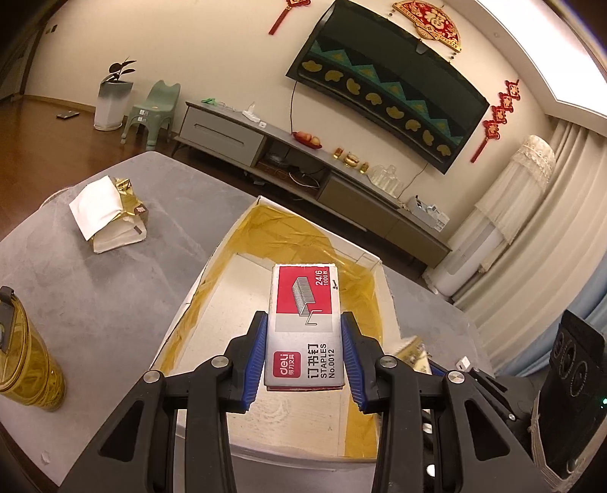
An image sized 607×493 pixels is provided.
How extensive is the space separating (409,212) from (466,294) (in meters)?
0.962

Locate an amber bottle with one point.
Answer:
[29, 360]

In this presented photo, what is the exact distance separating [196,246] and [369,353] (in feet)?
1.165

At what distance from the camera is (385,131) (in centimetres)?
152.4

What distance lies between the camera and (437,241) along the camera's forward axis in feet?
5.318

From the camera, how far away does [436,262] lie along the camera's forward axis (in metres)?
1.726

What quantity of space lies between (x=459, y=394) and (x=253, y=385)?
73 millimetres

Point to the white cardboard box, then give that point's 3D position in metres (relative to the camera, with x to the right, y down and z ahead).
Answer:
(204, 273), at (-0.091, 0.015, 0.201)

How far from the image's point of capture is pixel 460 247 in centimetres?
164.3

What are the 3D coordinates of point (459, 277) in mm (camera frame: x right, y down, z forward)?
(1375, 184, 1721)

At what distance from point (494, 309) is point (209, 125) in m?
2.610

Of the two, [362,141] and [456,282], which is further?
[456,282]

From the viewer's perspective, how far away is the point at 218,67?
1.263 meters

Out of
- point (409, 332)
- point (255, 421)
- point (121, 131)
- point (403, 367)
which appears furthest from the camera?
point (121, 131)

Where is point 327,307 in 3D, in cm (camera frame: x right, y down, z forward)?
(1.3, 2.7, 12.2)

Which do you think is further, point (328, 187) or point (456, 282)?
point (456, 282)

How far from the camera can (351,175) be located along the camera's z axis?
147.6cm

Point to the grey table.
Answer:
(95, 284)

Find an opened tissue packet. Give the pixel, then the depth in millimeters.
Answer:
(110, 212), 241 millimeters

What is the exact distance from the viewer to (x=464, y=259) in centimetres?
162.8

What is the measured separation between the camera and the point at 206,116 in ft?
4.095
